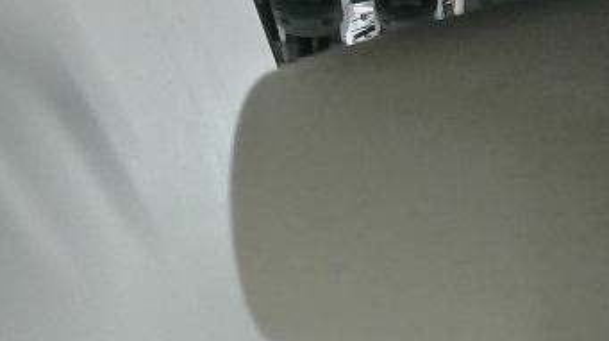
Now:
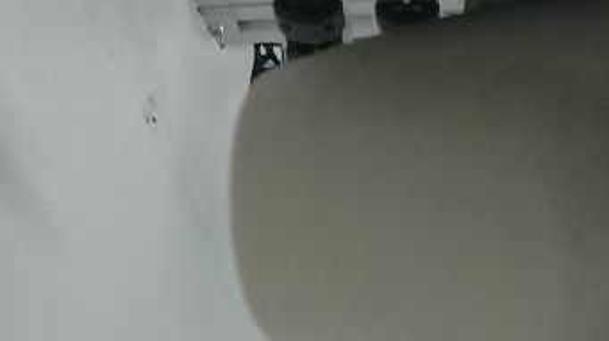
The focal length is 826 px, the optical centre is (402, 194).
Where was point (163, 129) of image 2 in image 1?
out of view
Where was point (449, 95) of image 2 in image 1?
moved
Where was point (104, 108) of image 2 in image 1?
out of view
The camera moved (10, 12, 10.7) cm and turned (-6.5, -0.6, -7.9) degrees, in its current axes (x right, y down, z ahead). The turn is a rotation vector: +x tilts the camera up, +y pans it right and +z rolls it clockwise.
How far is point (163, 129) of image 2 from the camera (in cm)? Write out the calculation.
Same point in image 1: out of view, so can't triangulate
Depth ≈ 51.6 cm
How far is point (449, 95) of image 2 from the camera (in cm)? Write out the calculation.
Same point in image 1: it moved, so can't triangulate
Depth ≈ 11.3 cm
